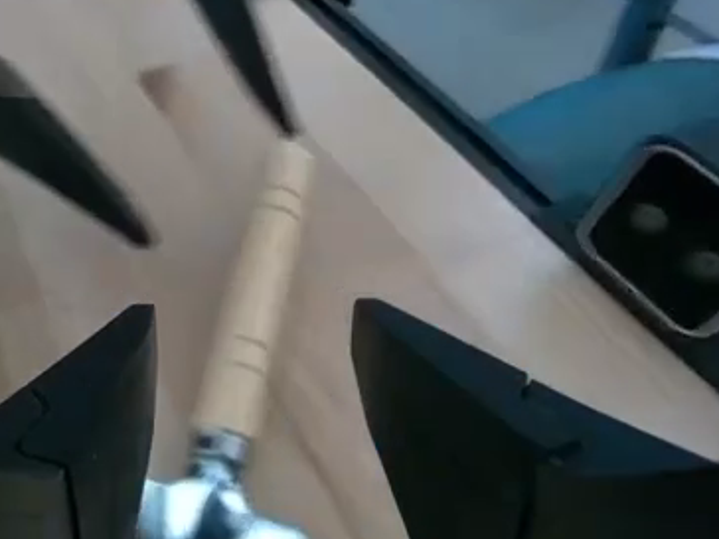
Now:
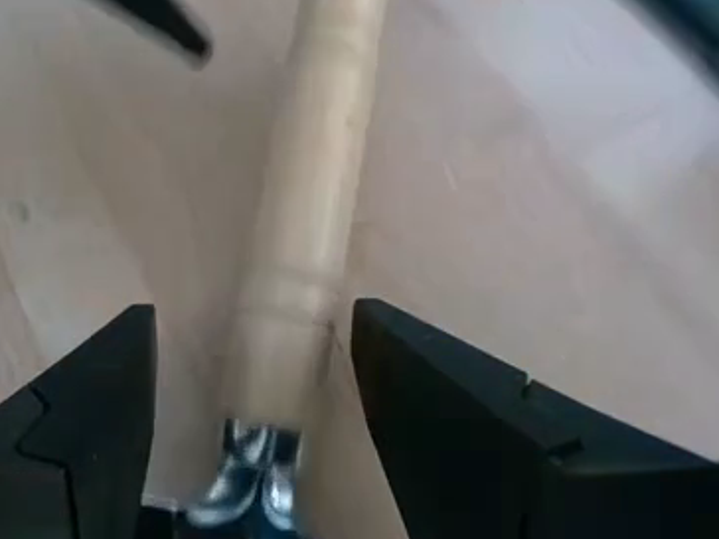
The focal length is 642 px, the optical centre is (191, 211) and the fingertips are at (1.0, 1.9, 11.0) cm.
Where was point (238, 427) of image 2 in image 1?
[199, 435]
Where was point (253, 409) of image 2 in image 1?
[217, 425]
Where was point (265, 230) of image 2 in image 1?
[223, 317]
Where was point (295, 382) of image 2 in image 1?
[246, 409]
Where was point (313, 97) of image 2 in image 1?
[254, 239]
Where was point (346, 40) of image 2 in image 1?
[281, 203]
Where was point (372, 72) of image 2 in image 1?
[298, 222]
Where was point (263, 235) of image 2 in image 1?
[223, 322]
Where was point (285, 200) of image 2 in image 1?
[235, 299]
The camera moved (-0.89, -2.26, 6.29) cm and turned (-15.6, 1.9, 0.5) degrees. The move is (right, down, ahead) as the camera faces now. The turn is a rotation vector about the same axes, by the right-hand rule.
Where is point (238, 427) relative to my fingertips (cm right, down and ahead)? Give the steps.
Match in image 1: (199, 435)
Lens distortion: small
Without the rotation = (199, 435) rotated by (15.6, -1.9, -0.5) degrees = (179, 252)
Shift in y = 252 − 427 = -175 px
Pixels from centre = 252 − 211 = 41 px
Depth = (focal length × move down − pixels from centre × move ahead) / shift = (642 × (-2.26) − 41 × 6.29) / (-175) = (-1450.92 − 257.89) / (-175) = -1708.81 / (-175) = 9.8 cm
Right of the camera = (x − centre x) × depth / focal length = (238 − 191) × 9.8 / 642 = 0.7 cm
Down from the camera = (y − centre y) × depth / focal length = (427 − 211) × 9.8 / 642 = 3.3 cm
From the fingertips = (right, down, depth) − fingertips = (0.7, 3.3, 9.8) − (1.0, 1.9, 11.0) = (-0.3, 1.4, -1.2) cm
Is that point where the fingertips would close? yes
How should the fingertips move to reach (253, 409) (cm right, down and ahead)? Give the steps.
Match in image 1: (217, 425)
Lens distortion: small
Without the rotation = (217, 425) rotated by (15.6, -1.9, -0.5) degrees = (196, 243)
Shift in y = 243 − 409 = -166 px
Pixels from centre = 243 − 211 = 32 px
Depth = (focal length × move down − pixels from centre × move ahead) / shift = (642 × (-2.26) − 32 × 6.29) / (-166) = (-1450.92 − 201.28) / (-166) = -1652.2 / (-166) = 10.0 cm
Right of the camera = (x − centre x) × depth / focal length = (253 − 191) × 10.0 / 642 = 1.0 cm
Down from the camera = (y − centre y) × depth / focal length = (409 − 211) × 10.0 / 642 = 3.1 cm
From the fingertips = (right, down, depth) − fingertips = (1.0, 3.1, 10.0) − (1.0, 1.9, 11.0) = (0.0, 1.2, -1.0) cm
Is that point where the fingertips would close? yes
